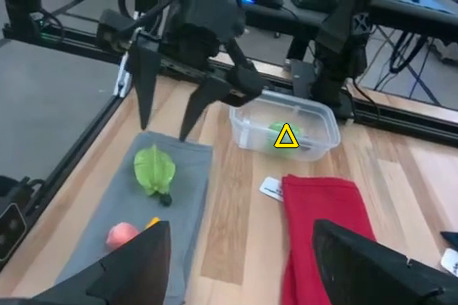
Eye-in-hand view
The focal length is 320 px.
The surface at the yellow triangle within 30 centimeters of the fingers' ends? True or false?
False.

